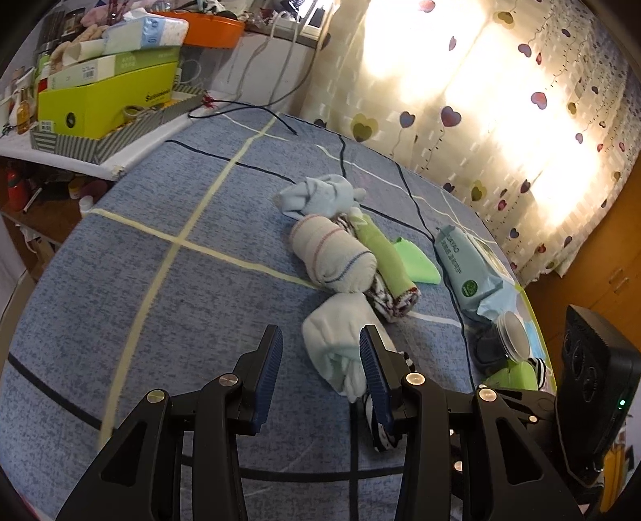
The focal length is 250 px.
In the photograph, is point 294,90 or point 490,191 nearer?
point 294,90

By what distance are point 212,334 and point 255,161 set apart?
0.25 meters

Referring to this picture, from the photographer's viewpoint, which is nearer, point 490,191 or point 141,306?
point 141,306

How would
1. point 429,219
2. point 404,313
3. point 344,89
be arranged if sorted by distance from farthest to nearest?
1. point 344,89
2. point 429,219
3. point 404,313

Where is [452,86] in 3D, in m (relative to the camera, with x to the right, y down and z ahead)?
(0.374, -0.497, 0.504)

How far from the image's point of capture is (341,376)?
145mm

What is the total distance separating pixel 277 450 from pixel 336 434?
0.142 feet

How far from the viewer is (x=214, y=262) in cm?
19.1

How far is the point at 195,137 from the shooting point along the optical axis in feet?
0.98

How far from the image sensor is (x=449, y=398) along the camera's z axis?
68mm

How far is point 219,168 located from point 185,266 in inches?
6.15

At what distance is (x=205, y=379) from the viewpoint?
0.13 meters

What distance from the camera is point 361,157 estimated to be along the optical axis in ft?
1.64

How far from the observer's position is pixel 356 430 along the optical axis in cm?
14.7

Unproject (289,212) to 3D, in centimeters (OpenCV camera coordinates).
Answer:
(-3.3, -5.2, 26.7)

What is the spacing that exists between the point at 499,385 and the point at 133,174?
18.57 inches

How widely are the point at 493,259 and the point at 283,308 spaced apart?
0.962ft

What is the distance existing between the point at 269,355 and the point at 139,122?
367 mm

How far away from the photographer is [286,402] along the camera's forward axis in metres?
0.14

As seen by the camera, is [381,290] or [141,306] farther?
[381,290]

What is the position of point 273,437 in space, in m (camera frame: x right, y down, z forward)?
(-0.029, 0.110, 0.124)

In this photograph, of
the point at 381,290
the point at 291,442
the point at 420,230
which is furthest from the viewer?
the point at 420,230

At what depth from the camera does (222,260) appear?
19.6 cm
